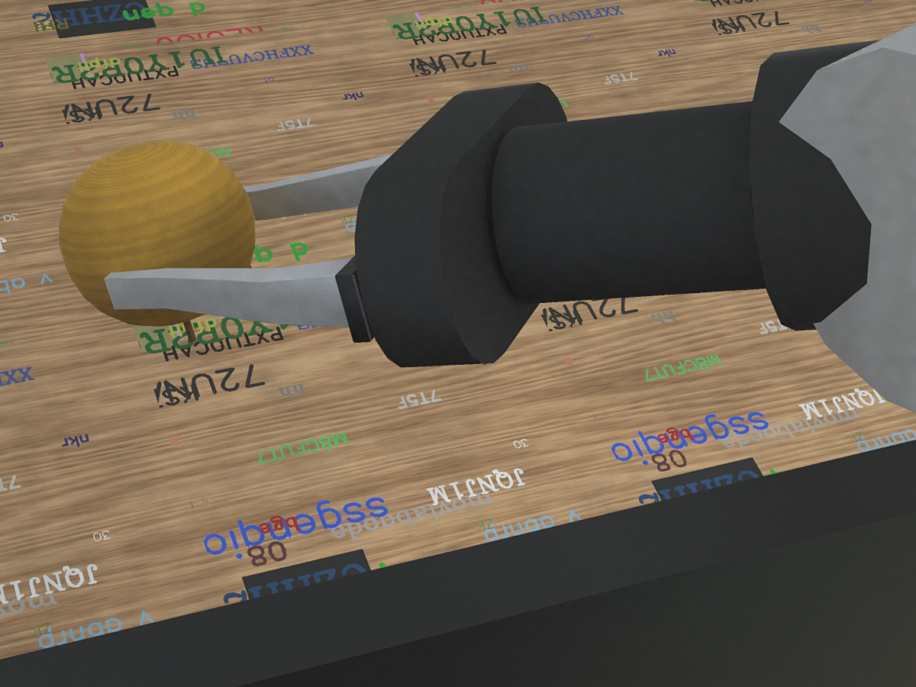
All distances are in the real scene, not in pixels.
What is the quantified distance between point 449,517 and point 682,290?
1.002 m

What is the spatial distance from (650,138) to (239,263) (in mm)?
147

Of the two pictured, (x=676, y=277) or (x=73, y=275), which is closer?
(x=676, y=277)

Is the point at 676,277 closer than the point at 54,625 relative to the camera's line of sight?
Yes

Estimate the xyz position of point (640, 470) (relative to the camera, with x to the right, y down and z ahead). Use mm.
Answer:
(166, 116, 1514)

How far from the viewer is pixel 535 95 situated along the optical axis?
0.509 m

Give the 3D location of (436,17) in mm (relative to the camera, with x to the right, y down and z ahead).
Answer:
(-25, -374, 1906)

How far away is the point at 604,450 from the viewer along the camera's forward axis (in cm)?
152.3

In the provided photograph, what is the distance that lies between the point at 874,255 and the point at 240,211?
0.207 meters

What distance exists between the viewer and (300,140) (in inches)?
68.42

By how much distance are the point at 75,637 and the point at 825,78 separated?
40.97 inches

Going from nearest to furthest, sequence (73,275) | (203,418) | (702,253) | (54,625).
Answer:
1. (702,253)
2. (73,275)
3. (54,625)
4. (203,418)

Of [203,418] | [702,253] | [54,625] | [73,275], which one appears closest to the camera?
[702,253]

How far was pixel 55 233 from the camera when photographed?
1602 millimetres

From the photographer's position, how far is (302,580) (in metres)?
1.386

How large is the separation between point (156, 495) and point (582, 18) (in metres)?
0.834

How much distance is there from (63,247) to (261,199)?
6.9 cm

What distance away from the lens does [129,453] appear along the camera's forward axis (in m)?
1.446

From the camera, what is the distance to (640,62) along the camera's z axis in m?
1.905

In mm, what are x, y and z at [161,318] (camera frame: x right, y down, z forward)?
(-94, -8, 527)

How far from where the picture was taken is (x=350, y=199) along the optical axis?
1.817ft

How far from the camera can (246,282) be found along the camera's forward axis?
0.474m
